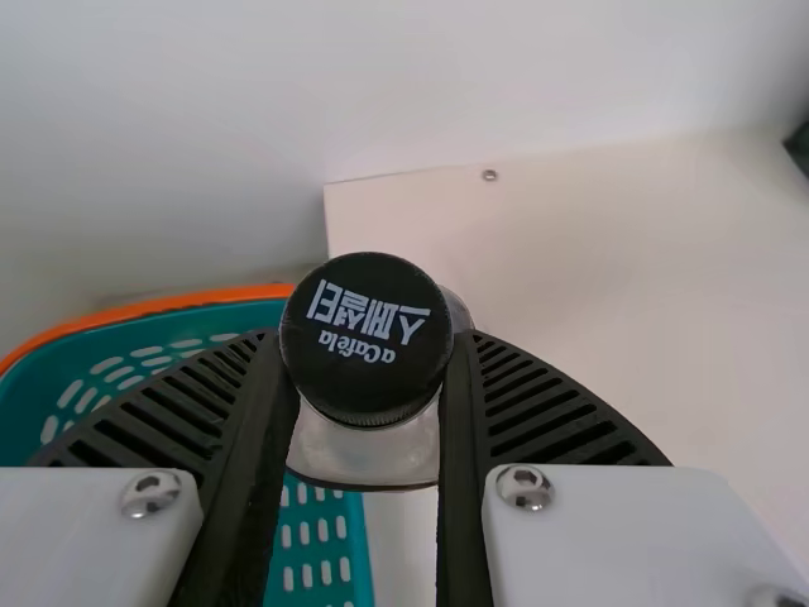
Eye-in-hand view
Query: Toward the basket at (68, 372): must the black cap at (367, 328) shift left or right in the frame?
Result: Left
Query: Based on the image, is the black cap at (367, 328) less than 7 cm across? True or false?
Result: True
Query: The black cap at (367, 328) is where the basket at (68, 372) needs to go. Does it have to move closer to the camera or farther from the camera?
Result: Closer
